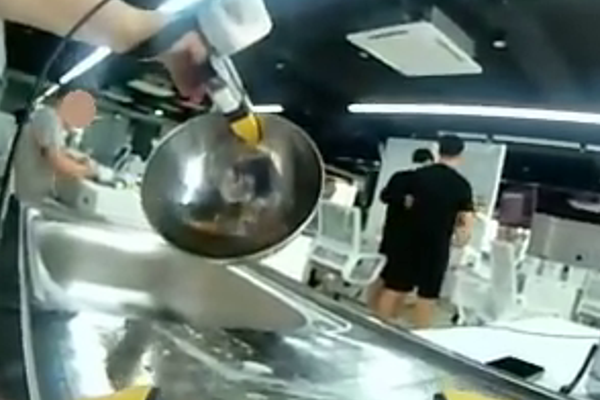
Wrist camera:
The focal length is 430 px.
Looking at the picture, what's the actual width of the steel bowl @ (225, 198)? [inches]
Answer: 8.2
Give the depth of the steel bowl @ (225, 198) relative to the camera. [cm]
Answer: 52.3
